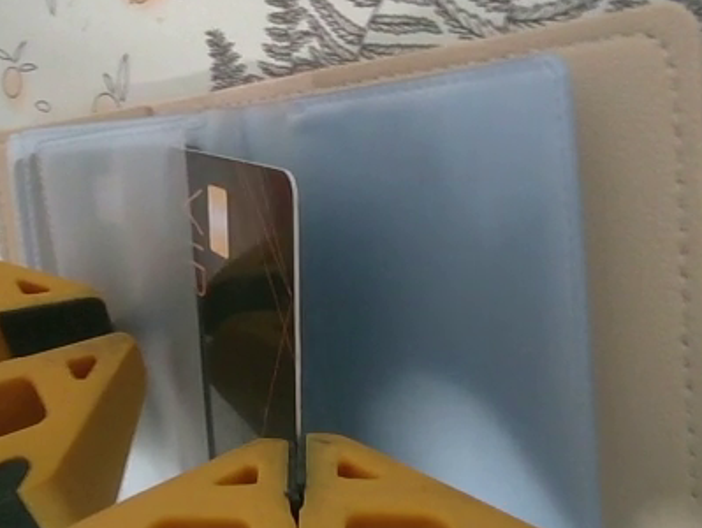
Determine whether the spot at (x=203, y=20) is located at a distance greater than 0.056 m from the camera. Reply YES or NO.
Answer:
YES
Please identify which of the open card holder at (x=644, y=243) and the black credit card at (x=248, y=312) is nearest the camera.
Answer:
the open card holder
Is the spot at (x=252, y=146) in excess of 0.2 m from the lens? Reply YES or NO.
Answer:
NO
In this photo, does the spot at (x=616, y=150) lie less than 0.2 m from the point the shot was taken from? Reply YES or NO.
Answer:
YES
